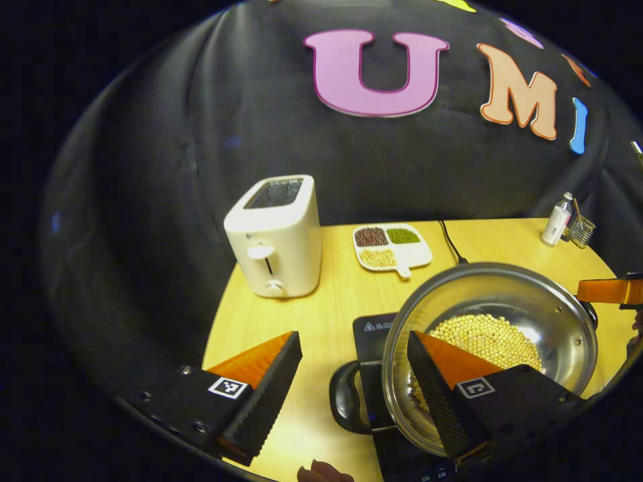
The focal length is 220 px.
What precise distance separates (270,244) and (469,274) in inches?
9.47

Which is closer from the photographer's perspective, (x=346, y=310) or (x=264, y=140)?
(x=346, y=310)

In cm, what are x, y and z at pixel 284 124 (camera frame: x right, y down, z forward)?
(-8.9, -28.2, 39.3)

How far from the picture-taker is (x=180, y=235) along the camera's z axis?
0.467m

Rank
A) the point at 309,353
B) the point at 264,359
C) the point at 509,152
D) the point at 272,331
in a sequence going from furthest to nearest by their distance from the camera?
the point at 509,152, the point at 272,331, the point at 309,353, the point at 264,359

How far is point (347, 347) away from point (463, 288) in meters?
0.176

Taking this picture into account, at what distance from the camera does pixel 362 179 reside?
0.470 m

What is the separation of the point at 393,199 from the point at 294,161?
0.261 metres

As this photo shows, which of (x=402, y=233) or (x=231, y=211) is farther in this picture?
(x=402, y=233)

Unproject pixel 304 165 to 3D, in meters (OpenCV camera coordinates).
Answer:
(-0.043, -0.193, 0.458)

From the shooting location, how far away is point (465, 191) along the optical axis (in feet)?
1.502

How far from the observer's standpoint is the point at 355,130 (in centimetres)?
39.1

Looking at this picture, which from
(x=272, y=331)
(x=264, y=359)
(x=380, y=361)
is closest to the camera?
(x=264, y=359)

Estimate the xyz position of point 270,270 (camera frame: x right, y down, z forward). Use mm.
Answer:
(-75, 47, 303)

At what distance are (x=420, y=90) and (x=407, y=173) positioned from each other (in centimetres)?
22.9

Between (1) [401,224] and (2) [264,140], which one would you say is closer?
(2) [264,140]

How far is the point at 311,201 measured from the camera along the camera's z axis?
0.337 metres

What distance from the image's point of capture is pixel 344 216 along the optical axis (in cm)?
54.3

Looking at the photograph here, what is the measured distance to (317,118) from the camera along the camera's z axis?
0.381m

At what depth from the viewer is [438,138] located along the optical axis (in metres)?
0.373

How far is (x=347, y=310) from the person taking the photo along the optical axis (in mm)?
315

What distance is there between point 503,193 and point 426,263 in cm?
39.0

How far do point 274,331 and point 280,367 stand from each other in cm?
21.3
